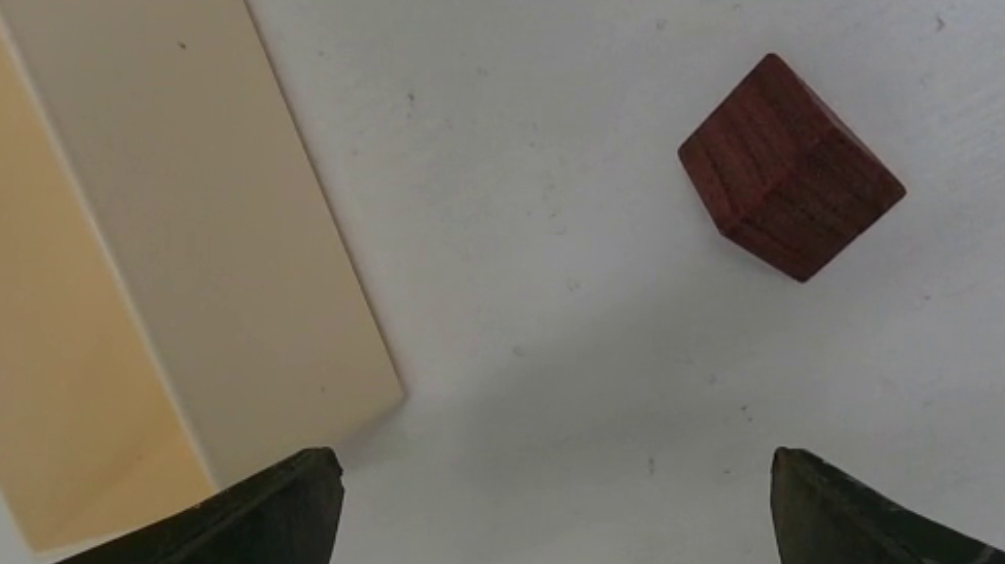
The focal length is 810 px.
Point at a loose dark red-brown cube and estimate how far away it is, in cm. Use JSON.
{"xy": [791, 167], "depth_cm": 15.5}
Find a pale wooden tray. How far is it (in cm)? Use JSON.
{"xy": [143, 182], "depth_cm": 16.5}
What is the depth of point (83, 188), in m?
0.153
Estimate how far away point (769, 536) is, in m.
0.202
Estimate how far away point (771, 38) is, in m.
0.166
